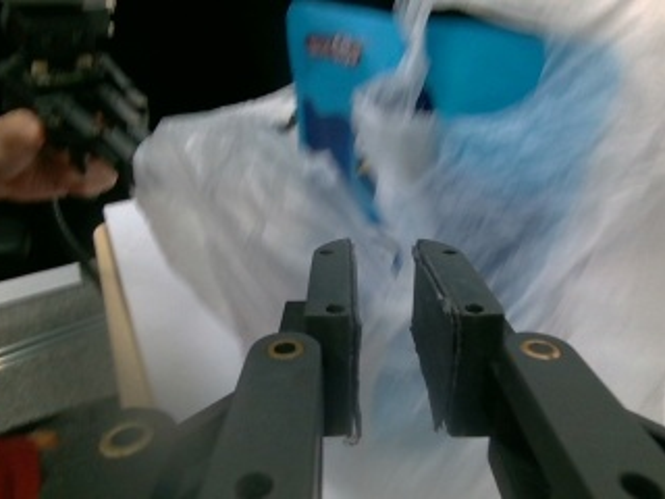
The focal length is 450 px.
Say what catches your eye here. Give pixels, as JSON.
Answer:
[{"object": "bag", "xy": [578, 258]}]

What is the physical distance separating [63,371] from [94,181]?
3.858 feet

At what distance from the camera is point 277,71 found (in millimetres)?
1292

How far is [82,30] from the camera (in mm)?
287

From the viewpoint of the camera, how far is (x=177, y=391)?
0.353 meters

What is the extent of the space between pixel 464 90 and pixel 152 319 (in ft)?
1.161

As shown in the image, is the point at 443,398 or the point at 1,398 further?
the point at 1,398

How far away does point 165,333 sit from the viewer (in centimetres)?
40.9

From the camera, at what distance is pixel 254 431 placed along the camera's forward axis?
54 millimetres

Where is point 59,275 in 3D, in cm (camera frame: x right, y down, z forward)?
(-92.5, 8.8, 154.6)

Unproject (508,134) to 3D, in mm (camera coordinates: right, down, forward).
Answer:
(68, -44, 171)

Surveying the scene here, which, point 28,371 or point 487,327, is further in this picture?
point 28,371

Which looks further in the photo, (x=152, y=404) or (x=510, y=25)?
(x=152, y=404)

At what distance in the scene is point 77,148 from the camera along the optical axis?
30.3 centimetres

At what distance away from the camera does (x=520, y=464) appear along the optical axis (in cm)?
6.2

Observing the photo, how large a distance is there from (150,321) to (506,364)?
407 mm

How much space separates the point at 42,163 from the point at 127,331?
0.163 metres

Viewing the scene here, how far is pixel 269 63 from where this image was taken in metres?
1.272
